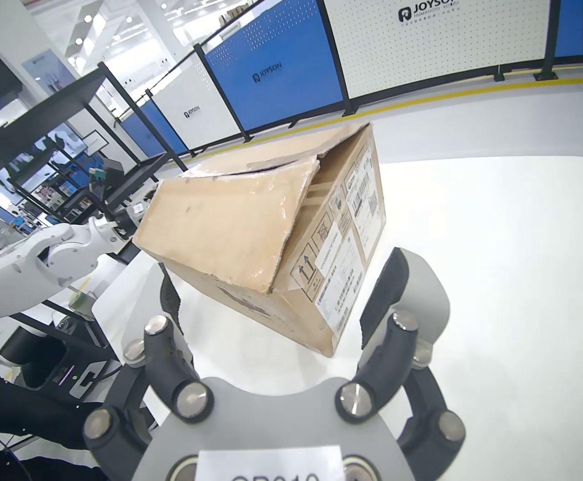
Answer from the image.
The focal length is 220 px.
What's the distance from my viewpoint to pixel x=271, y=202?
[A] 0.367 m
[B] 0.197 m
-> [B] 0.197 m
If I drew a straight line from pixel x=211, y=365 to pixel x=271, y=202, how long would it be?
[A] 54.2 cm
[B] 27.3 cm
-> [B] 27.3 cm
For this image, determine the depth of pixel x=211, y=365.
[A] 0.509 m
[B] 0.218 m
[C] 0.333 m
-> [C] 0.333 m
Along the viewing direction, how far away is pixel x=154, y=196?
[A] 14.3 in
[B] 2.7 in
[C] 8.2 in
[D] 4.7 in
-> [A] 14.3 in
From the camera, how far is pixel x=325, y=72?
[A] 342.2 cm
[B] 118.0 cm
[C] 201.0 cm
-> [C] 201.0 cm
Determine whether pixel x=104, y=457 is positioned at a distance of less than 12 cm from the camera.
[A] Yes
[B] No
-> [A] Yes
